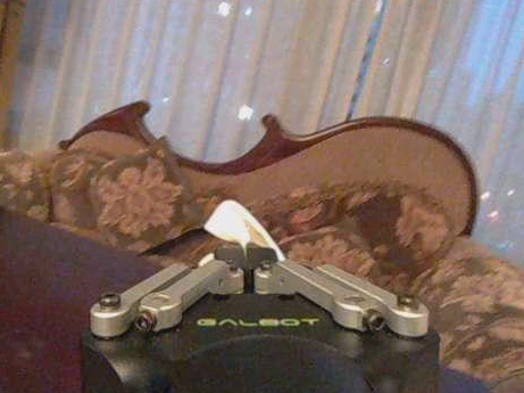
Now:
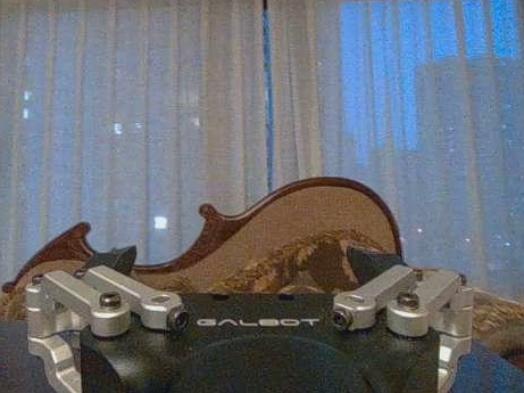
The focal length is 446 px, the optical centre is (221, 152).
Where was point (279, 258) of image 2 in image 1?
[329, 195]
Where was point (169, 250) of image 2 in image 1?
[224, 150]
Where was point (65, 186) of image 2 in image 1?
[142, 57]
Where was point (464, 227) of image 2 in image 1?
out of view
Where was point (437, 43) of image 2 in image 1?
out of view
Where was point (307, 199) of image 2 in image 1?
[382, 139]
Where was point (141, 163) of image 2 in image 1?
[221, 52]
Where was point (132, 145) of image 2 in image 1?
[216, 29]
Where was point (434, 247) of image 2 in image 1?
[515, 227]
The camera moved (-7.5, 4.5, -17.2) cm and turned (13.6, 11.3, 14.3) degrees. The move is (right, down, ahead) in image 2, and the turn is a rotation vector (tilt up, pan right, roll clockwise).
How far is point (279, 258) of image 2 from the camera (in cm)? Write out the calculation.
Match in image 1: (329, 195)
Lens distortion: small
Without the rotation = (329, 195) rotated by (-13.6, -11.3, -14.3) degrees = (263, 284)
Disparity in y = 284 - 258 = 26 px
Pixels from centre = 284 - 152 = 132 px
Depth = (focal length * move down - pixels from centre * move ahead) / disparity = (446 * 4.5 - 132 * (-17.2)) / 26 = (2007 - (-2270.4)) / 26 = 4277.4 / 26 = 164.5 cm
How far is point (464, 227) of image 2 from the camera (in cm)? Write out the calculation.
Match in image 1: out of view, so can't triangulate
Depth by eye ≈ 247.1 cm
